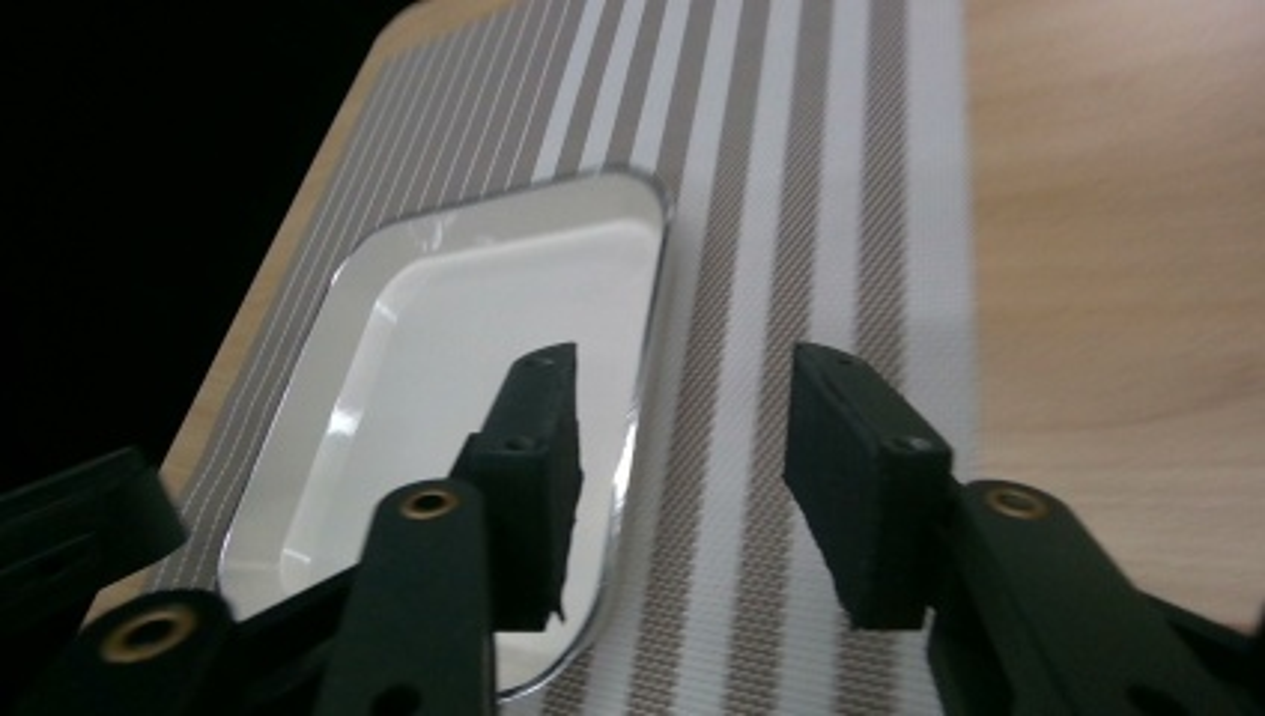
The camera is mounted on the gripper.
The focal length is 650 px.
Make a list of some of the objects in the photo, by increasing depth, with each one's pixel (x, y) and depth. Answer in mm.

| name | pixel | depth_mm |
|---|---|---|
| striped placemat | [810, 156] | 188 |
| white rectangular tray | [416, 335] | 243 |

